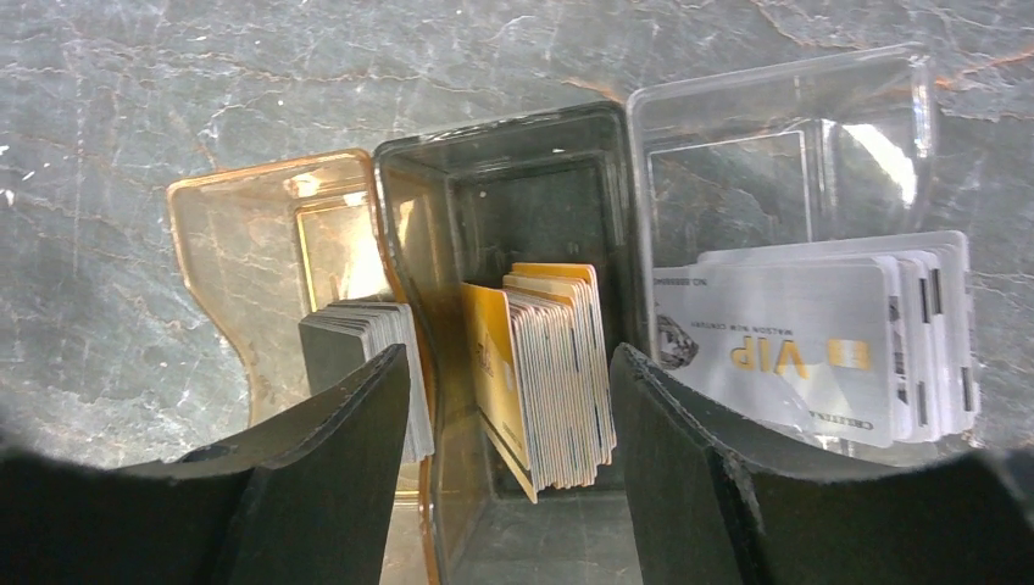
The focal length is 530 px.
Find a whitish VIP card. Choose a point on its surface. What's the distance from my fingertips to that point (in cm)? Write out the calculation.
Where the fingertips would meet: at (508, 353), depth ≈ 15.0 cm
Whitish VIP card: at (777, 332), depth ≈ 18.2 cm
Ahead = object depth − fingertip depth = 18.2 − 15.0 = 3.2 cm
Right of the fingertips ≈ 9.3 cm
Down from the fingertips ≈ -0.4 cm
Distance = √(ahead² + right² + down²) = √(3.2² + 9.3² + (-0.4)²) = 9.8 cm
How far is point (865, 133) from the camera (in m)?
0.20
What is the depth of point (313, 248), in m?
0.25
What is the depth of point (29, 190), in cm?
27.5
